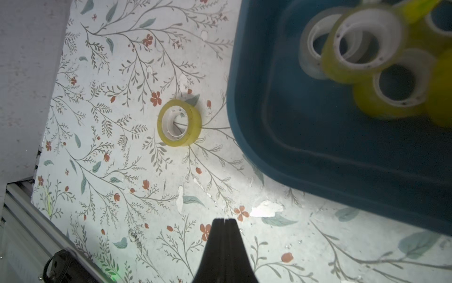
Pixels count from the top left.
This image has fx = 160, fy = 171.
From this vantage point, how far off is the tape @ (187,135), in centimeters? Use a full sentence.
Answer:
Measured from the camera, the tape @ (187,135) is 16.8 cm away.
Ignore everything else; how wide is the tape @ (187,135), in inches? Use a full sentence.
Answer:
The real-world width of the tape @ (187,135) is close to 2.0 in.
